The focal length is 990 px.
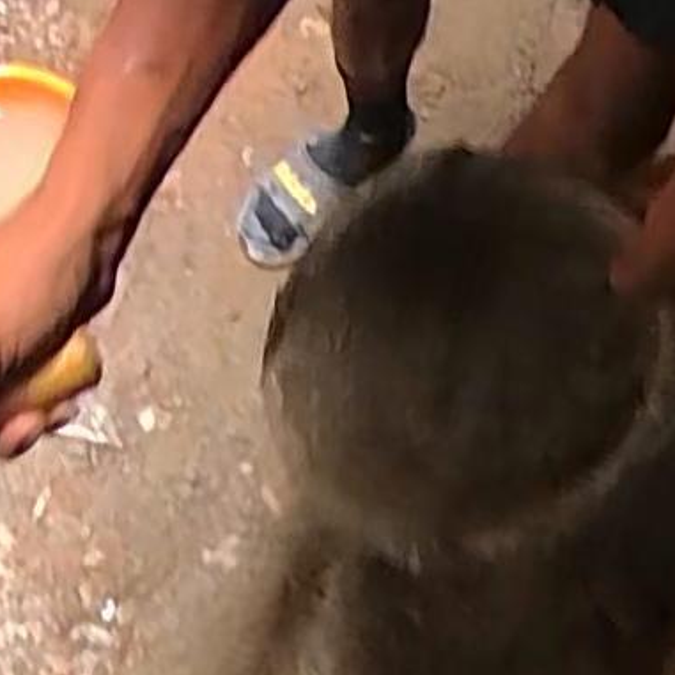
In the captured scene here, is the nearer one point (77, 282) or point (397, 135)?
point (77, 282)

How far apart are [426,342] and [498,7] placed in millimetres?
815

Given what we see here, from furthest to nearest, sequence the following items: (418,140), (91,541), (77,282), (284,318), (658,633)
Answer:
(418,140), (91,541), (658,633), (284,318), (77,282)

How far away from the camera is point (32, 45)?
52.56 inches

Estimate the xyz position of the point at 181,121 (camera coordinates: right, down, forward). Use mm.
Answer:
(-66, -92, 415)

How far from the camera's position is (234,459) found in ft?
3.925

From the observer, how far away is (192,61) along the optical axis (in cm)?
41.0

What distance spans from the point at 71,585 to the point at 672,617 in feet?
2.184

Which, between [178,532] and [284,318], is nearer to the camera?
[284,318]

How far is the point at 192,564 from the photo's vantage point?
1.180 metres

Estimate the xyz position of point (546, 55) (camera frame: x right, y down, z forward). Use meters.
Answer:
(0.280, -0.379, 1.343)

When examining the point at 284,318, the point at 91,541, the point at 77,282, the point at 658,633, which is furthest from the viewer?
the point at 91,541

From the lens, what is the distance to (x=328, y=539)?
1158 mm

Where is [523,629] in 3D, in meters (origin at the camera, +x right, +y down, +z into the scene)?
(0.198, 0.313, 1.094)

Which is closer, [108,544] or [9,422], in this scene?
[9,422]

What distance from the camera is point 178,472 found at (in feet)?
3.988

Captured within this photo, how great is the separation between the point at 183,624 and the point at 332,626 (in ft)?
0.583

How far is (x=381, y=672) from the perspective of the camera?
43.34 inches

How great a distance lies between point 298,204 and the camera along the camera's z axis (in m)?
1.249

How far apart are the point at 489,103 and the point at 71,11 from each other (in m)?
0.604

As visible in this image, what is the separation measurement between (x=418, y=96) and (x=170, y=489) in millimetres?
613

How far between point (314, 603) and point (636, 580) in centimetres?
34.8

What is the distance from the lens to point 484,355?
727 millimetres
